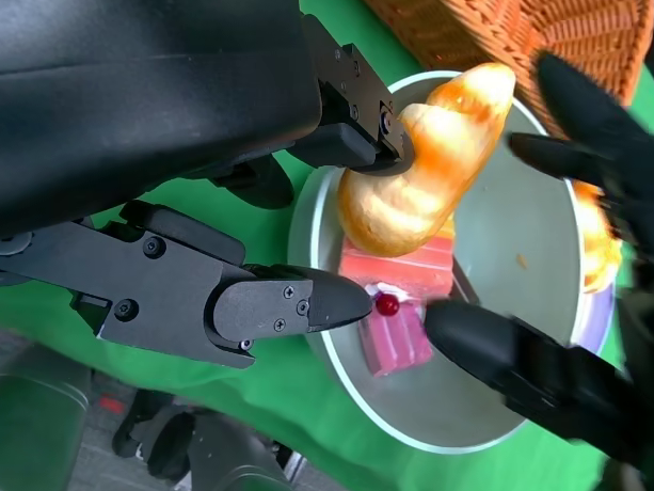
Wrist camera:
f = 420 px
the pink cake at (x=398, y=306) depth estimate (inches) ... 9.6
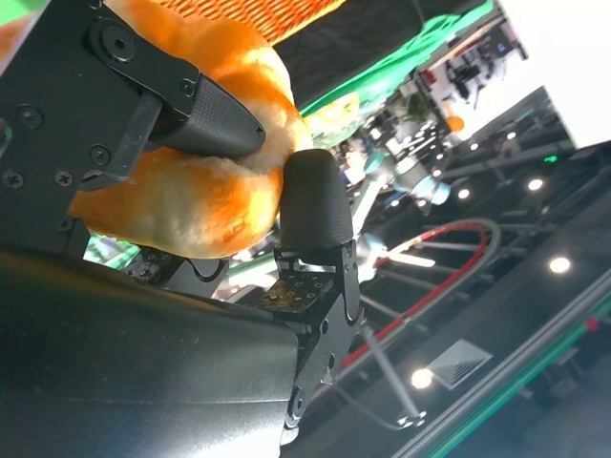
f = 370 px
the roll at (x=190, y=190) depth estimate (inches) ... 3.6
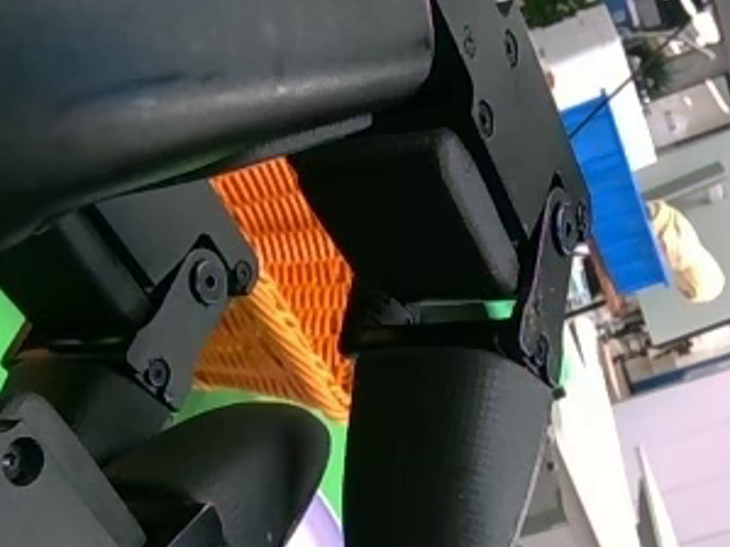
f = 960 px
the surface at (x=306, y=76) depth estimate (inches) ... 3.1
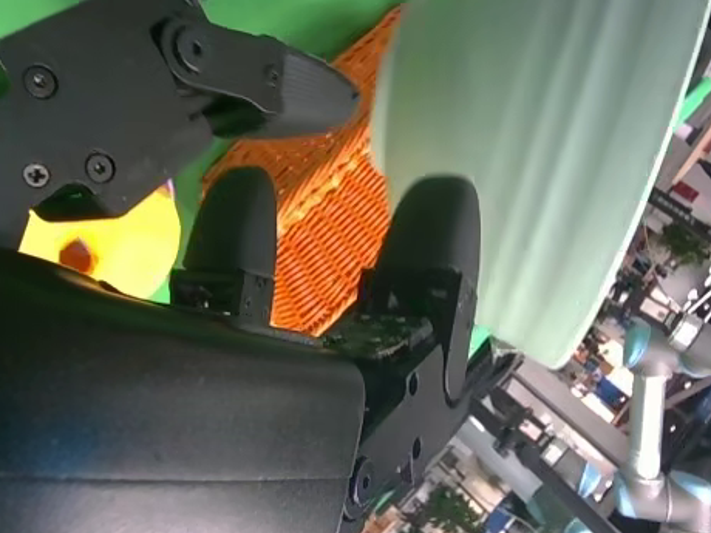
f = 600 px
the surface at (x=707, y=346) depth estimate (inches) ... 44.2
